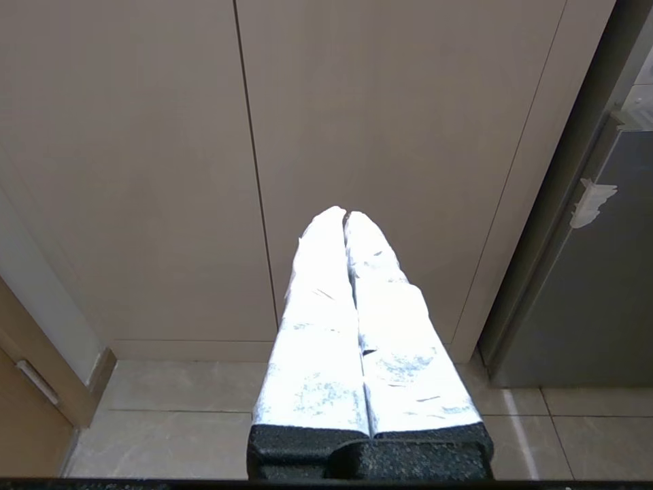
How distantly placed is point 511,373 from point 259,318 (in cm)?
66.6

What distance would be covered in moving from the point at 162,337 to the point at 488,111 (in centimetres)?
96.3

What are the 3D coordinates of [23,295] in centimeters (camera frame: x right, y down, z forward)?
(-62.0, 10.3, 87.0)

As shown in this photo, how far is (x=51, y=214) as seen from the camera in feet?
2.796

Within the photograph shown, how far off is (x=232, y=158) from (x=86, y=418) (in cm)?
83.2

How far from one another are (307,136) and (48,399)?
833 mm

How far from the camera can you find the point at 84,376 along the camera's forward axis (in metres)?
1.124

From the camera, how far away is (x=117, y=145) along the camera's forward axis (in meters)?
0.745

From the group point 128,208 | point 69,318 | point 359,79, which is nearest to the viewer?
point 359,79

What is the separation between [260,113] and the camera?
2.336 ft

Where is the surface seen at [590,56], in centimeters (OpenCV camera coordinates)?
(38.6, -27.6, 67.1)

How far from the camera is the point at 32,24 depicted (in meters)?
0.599

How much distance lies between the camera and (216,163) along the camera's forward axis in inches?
30.58

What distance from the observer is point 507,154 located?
78.5 cm

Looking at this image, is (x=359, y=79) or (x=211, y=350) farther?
(x=211, y=350)

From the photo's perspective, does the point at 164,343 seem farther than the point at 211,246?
Yes

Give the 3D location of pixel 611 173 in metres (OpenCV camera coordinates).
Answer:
(0.444, -0.112, 0.716)

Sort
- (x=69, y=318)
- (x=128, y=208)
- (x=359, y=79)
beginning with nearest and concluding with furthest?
(x=359, y=79) → (x=128, y=208) → (x=69, y=318)

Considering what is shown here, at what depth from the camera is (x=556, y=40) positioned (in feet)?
2.126

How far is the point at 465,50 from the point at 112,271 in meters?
0.836

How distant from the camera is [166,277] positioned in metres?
0.999

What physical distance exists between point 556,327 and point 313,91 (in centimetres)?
75.1
